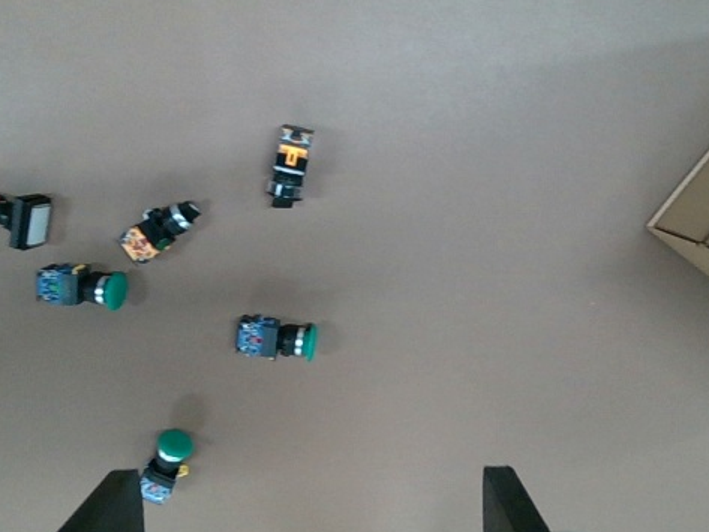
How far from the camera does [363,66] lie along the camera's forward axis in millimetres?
535

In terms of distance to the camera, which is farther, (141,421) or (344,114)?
(141,421)

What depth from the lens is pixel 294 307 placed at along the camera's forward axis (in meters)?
0.596

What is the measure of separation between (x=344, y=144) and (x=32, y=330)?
375mm

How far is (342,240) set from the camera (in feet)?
1.898

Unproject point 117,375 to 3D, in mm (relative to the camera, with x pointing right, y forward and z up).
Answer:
(-252, 613, -116)

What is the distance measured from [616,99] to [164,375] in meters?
0.531

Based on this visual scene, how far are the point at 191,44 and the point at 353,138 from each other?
17.0cm

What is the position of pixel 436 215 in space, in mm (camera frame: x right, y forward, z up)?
(81, 574, 50)

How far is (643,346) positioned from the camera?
617 millimetres

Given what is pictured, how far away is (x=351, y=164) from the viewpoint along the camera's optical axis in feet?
1.832

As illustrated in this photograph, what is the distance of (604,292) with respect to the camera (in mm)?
600

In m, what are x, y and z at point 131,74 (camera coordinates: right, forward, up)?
(-0.206, 0.532, 0.177)

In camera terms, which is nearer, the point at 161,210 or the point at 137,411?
the point at 161,210

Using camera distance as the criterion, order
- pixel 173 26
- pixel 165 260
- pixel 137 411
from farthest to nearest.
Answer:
1. pixel 137 411
2. pixel 165 260
3. pixel 173 26

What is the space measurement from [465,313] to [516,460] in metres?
0.189

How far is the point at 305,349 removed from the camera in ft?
1.894

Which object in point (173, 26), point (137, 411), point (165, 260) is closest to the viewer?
point (173, 26)

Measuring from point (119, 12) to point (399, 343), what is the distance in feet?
1.360

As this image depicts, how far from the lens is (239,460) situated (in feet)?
2.114

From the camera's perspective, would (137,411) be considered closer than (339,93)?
No

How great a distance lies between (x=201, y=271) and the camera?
58.4 centimetres

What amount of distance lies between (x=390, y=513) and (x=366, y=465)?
7.0 centimetres
